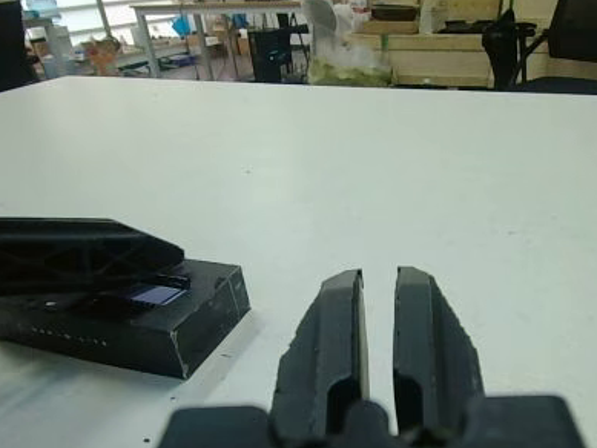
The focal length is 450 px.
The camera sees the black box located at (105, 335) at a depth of twenty centimetres.
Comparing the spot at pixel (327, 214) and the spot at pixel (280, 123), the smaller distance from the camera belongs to the spot at pixel (327, 214).
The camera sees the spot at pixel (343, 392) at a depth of eight centimetres.
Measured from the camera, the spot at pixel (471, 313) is twenty centimetres away.
